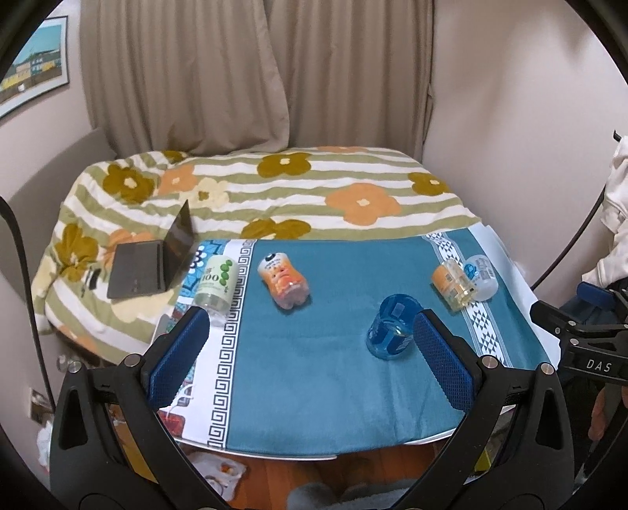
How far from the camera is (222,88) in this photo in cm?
111.9

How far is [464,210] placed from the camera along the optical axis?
878 mm

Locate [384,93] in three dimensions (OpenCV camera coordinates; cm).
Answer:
(46.4, -96.7, 130.4)

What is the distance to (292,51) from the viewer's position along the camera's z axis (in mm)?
1072

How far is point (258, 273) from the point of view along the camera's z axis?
0.46 m

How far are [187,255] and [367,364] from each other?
0.66 m

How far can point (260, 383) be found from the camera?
303 mm

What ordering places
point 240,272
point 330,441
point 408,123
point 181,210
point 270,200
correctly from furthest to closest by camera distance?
point 408,123 > point 270,200 > point 181,210 > point 240,272 > point 330,441

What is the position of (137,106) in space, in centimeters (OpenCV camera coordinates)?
(-115.6, -90.2, 108.6)

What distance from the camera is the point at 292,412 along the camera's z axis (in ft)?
0.89

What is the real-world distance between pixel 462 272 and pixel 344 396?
297 mm

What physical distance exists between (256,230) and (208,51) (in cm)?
110.7

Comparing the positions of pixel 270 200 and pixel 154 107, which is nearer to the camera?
pixel 270 200

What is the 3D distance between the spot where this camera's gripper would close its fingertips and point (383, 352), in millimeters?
245

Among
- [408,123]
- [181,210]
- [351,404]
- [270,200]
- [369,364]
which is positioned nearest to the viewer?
[351,404]

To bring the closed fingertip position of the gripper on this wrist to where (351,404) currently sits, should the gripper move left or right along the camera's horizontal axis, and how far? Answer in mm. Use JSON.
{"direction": "right", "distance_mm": 55}

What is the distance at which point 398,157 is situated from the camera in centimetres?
133.8

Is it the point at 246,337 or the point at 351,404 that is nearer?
the point at 351,404

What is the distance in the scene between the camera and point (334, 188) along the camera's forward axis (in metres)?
1.05

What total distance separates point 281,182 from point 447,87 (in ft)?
3.81

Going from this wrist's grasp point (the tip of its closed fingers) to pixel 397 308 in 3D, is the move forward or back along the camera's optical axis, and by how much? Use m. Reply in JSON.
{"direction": "forward", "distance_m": 0.194}

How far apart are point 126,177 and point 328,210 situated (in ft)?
3.53

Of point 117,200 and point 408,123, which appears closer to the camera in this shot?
point 117,200

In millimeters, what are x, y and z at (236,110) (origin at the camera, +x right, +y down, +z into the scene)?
(-447, -772, 1215)

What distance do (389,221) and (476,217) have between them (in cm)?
40.3

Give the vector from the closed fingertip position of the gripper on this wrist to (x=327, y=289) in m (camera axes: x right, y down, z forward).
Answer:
(0.028, 0.050, 0.303)

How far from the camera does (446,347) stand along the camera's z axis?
0.08 m
